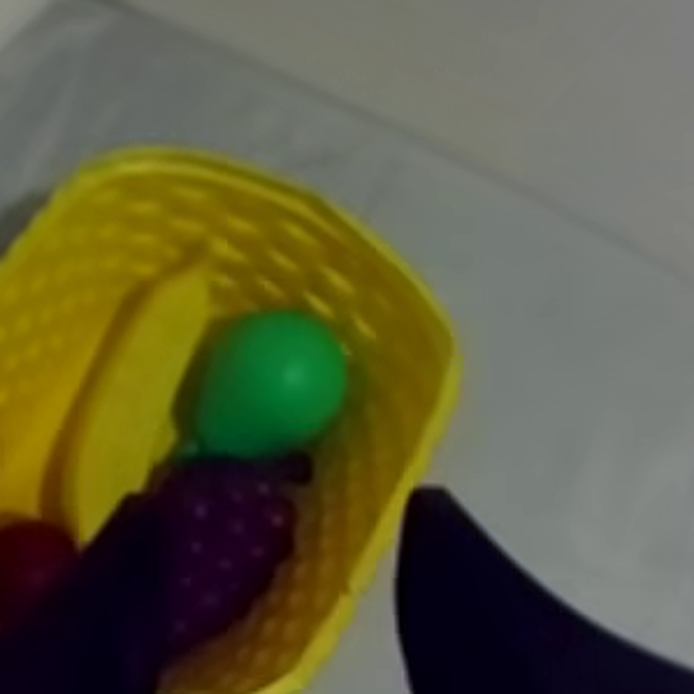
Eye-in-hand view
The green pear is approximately 7 cm in width.
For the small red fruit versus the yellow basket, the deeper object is the yellow basket.
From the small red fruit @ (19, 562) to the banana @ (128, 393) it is 11 cm.
